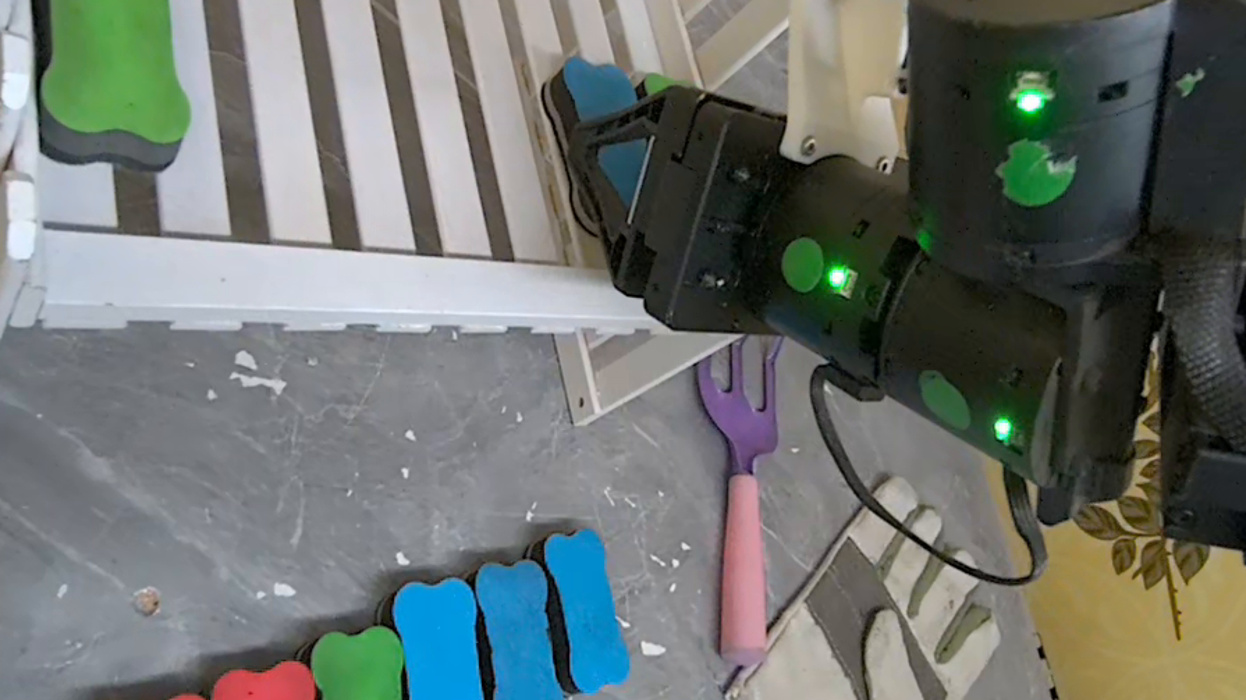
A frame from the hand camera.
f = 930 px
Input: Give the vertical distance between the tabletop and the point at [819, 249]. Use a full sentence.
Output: Relative to the tabletop, the height of the point at [819, 249] is 24.8 cm.
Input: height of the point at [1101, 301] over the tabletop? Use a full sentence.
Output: Measured up from the tabletop, the point at [1101, 301] is at 31.7 cm.
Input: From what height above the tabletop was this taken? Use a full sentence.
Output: The lens's height over the tabletop is 39.4 cm.
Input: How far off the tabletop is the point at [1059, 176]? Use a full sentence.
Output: Measured up from the tabletop, the point at [1059, 176] is at 32.8 cm.
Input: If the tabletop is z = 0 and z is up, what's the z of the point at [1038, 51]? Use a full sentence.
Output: The point at [1038, 51] is 33.8 cm above the tabletop.
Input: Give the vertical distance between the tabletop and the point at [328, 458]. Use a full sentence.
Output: Relative to the tabletop, the height of the point at [328, 458] is 0.0 cm.
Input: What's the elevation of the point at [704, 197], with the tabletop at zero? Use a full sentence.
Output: The point at [704, 197] is 23.0 cm above the tabletop.
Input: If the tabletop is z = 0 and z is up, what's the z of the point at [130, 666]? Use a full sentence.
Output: The point at [130, 666] is 0.0 cm above the tabletop.
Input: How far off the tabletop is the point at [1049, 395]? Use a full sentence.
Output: The point at [1049, 395] is 29.7 cm above the tabletop.
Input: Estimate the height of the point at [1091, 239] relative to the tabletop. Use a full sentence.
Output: Relative to the tabletop, the height of the point at [1091, 239] is 32.4 cm.
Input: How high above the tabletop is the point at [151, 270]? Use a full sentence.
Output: Relative to the tabletop, the height of the point at [151, 270] is 14.1 cm.
